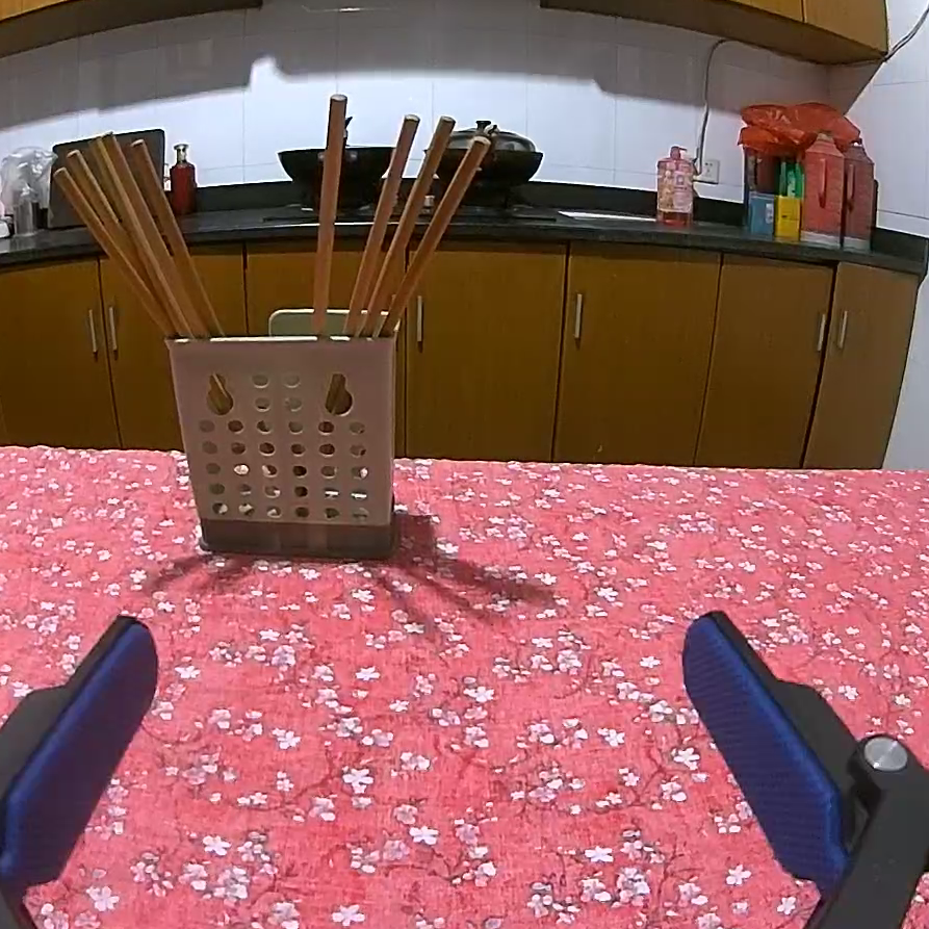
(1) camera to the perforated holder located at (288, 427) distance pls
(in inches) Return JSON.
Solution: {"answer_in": 14.4}
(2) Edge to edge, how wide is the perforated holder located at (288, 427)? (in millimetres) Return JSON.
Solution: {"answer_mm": 128}
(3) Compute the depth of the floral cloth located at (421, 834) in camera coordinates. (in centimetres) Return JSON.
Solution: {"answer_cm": 21.5}
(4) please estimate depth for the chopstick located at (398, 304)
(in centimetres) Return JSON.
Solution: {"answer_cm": 33.3}
